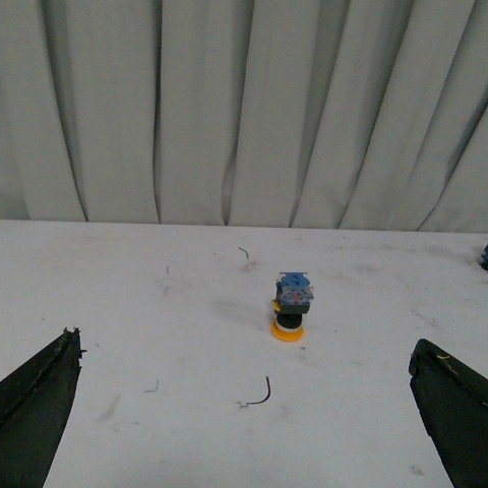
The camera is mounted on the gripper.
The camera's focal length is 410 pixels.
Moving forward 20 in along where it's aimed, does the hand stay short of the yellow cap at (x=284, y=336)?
no
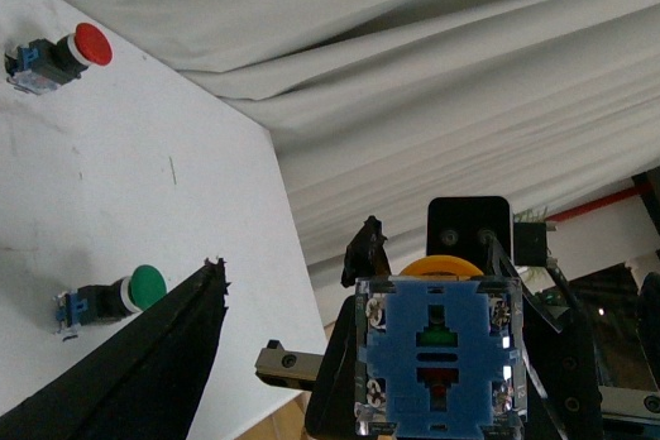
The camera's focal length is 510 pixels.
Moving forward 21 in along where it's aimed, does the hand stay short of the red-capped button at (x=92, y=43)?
no
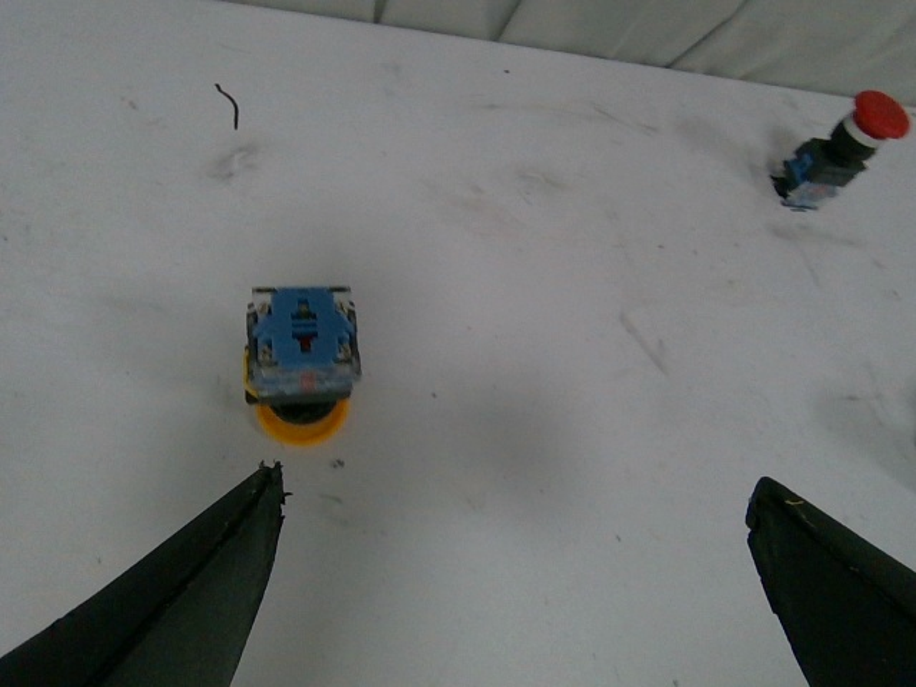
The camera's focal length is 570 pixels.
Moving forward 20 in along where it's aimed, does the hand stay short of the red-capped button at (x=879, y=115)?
no
